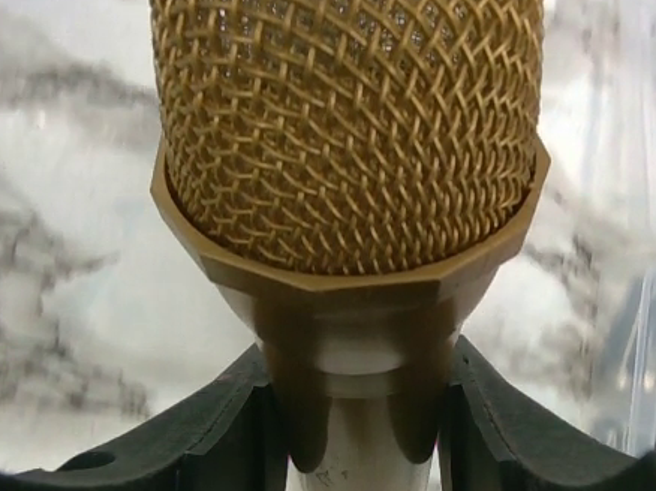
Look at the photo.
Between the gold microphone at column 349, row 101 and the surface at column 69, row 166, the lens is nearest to the gold microphone at column 349, row 101.
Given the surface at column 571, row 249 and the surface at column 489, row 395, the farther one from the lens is the surface at column 571, row 249.
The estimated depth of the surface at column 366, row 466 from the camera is 112 mm.
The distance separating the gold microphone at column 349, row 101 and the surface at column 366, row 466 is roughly 76 mm.
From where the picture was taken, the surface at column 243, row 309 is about 81 mm away.
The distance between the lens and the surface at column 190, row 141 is 72 mm.
